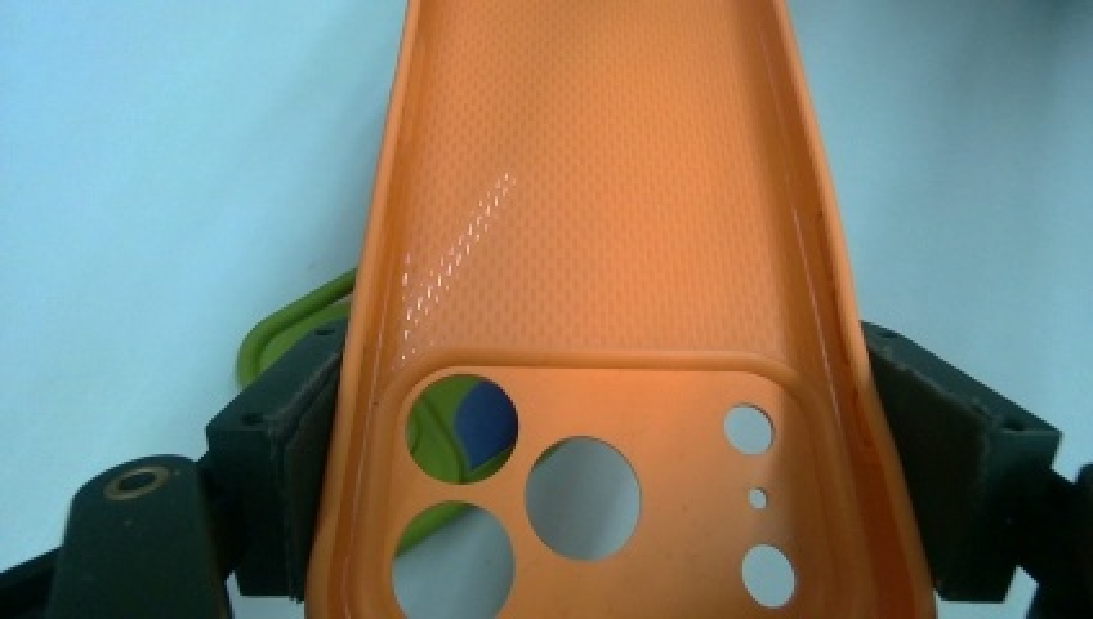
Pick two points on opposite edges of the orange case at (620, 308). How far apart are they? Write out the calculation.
Physical span ~ 6.9 cm
Edges: (354, 308), (854, 308)
Span in the image = 854 - 354 = 500 px
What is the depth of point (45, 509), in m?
0.15
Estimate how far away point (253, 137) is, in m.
0.19
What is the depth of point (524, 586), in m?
0.07
